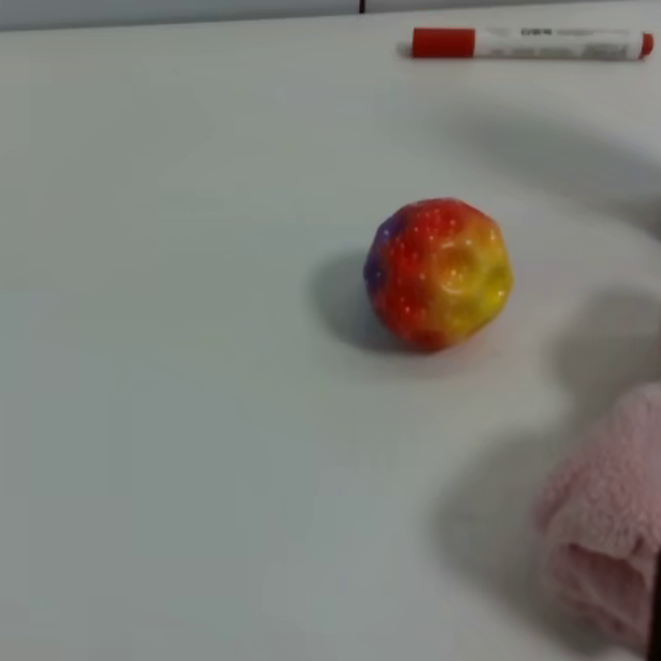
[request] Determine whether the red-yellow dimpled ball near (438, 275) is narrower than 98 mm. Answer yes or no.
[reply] Yes.
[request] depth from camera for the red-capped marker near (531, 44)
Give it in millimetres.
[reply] 613
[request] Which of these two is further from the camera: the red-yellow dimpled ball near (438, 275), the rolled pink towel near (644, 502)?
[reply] red-yellow dimpled ball
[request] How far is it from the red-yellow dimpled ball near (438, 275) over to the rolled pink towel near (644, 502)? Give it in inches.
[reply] 5.2
